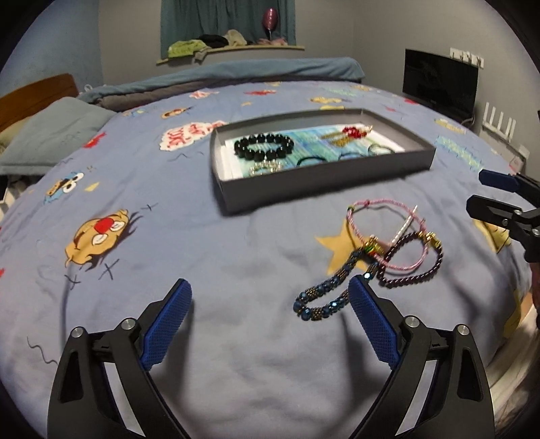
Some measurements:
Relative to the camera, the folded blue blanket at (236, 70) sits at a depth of 93.6 cm.
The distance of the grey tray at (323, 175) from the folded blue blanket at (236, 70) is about 113.0 cm.
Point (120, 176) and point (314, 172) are 29.8 cm apart.
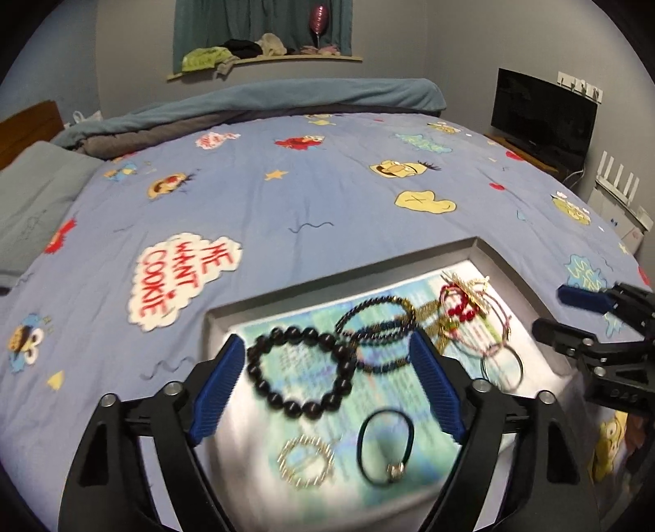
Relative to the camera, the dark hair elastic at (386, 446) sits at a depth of 14.2 cm.
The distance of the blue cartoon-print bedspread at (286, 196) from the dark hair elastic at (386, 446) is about 35.9 cm.
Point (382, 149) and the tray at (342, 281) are 46.0 cm apart.
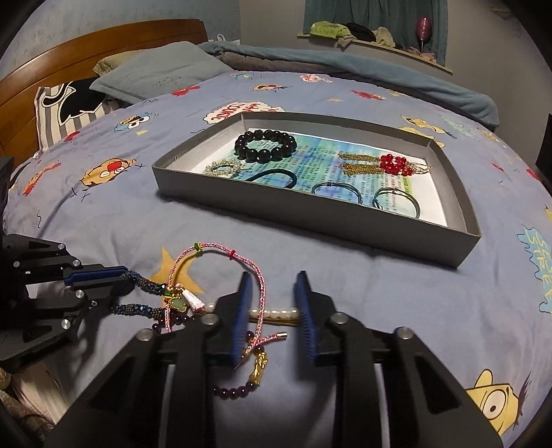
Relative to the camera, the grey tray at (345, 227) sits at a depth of 13.9 cm.
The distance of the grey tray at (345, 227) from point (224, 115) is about 36.6 cm.
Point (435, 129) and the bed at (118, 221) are 63.5 cm apart.
